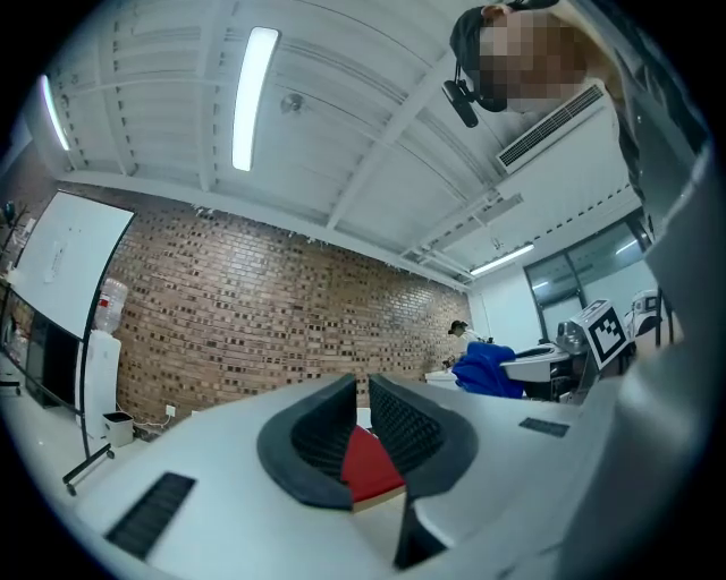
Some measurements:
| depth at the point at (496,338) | 3867 mm. |
